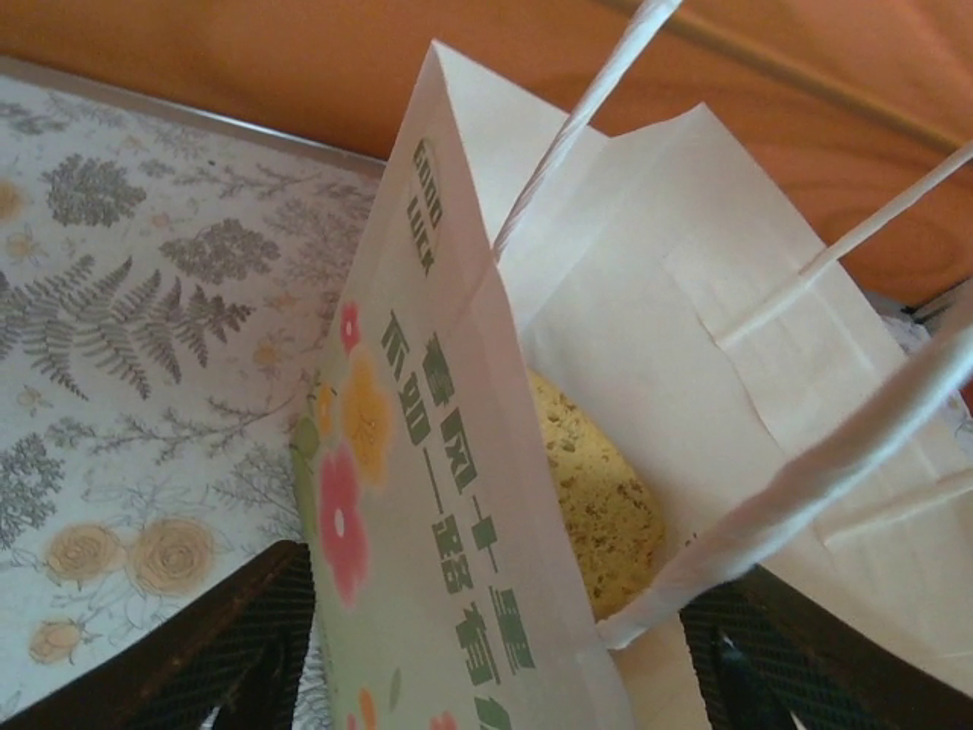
Q1. Do you need to move left to be aligned with the white printed paper bag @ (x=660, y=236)? Return JSON.
A1. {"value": false}

Q2. From the end effector's own viewpoint, up or down to point at the white printed paper bag? Return JSON.
A2. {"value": "up"}

Q3. Tell me the along-axis distance from the gripper's tips to the white printed paper bag. Report lengths in mm. Return JSON.
A3. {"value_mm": 152}

